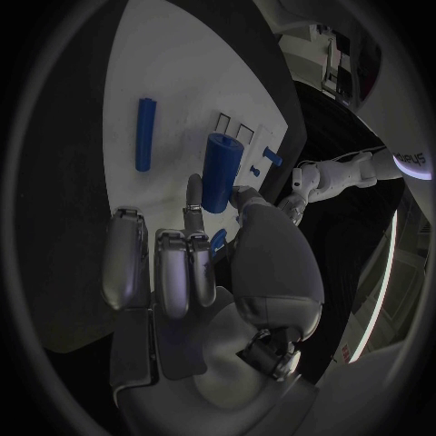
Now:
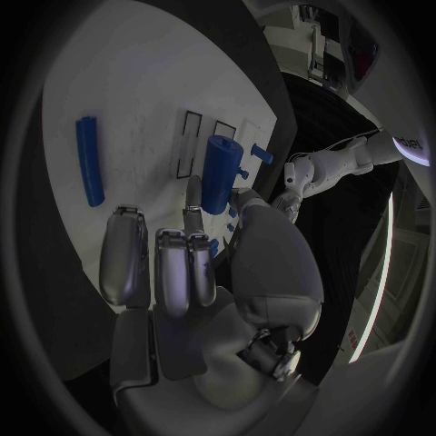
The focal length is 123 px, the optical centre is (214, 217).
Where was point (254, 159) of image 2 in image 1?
[265, 160]
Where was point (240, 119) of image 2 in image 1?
[257, 124]
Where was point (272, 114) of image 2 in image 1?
[284, 122]
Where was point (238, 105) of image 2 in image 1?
[256, 113]
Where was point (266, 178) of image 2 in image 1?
[274, 180]
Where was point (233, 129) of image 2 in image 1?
[252, 132]
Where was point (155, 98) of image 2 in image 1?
[199, 99]
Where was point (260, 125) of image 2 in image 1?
[273, 131]
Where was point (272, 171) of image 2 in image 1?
[280, 173]
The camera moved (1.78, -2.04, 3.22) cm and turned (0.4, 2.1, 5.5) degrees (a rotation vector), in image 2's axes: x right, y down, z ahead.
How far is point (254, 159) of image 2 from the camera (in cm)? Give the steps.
Match in image 1: (265, 160)
Lens distortion: too large to triangulate
Estimated depth ≈ 25.8 cm
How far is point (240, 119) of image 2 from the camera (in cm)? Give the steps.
Match in image 1: (257, 124)
Lens distortion: too large to triangulate
Estimated depth ≈ 16.1 cm
